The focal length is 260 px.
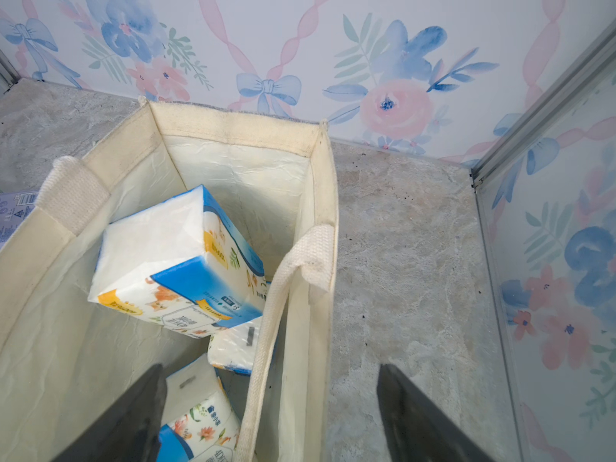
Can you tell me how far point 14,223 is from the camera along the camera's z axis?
353 mm

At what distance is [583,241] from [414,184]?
26.2 cm

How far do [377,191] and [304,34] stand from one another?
0.31m

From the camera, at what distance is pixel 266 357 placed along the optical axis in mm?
151

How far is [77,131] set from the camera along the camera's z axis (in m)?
0.52

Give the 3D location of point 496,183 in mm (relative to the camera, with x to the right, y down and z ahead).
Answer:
(402, -96, 613)

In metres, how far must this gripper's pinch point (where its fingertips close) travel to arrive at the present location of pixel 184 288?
0.11

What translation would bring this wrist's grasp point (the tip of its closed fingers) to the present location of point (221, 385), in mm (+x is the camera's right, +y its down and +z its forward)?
(-78, 95, 158)

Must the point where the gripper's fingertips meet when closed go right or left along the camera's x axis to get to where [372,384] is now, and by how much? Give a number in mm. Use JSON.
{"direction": "right", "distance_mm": 102}

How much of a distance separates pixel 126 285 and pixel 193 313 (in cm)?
5.9

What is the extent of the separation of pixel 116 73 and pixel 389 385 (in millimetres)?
778

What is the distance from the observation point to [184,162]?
0.753ft

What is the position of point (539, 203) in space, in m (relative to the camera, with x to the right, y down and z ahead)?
(0.398, -0.045, 0.502)

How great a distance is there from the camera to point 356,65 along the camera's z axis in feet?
1.66

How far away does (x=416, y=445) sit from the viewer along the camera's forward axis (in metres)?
0.08

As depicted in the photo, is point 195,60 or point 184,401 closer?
point 184,401

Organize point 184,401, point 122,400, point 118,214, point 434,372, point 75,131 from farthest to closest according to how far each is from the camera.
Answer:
point 75,131 > point 434,372 > point 184,401 > point 118,214 > point 122,400

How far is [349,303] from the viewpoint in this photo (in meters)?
0.44

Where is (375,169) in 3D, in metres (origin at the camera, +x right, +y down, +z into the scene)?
(0.144, -0.129, 0.598)

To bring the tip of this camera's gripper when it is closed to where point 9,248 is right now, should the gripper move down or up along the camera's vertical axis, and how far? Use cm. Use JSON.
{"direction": "up", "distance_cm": 4.2}

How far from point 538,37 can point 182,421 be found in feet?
2.25

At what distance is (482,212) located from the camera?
0.62 meters

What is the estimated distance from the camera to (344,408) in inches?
14.66

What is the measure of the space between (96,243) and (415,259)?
48.3cm

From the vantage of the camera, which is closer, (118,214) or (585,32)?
(118,214)

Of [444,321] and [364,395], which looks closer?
[364,395]

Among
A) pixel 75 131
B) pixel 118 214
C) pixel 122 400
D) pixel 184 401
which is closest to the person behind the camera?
pixel 122 400
